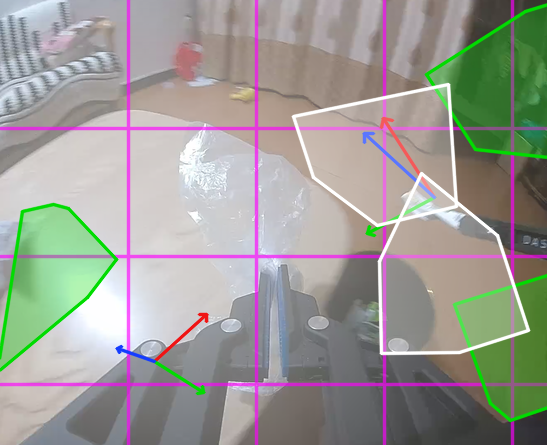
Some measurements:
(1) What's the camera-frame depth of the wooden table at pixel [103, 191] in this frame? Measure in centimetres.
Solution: 26.4
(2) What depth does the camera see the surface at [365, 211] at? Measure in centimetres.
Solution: 97.5
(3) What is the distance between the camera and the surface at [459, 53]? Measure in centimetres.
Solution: 94.1
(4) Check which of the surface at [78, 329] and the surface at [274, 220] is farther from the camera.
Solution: surface at [78, 329]
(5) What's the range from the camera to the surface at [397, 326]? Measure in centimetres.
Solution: 53.1
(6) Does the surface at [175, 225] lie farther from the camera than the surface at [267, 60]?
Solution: no
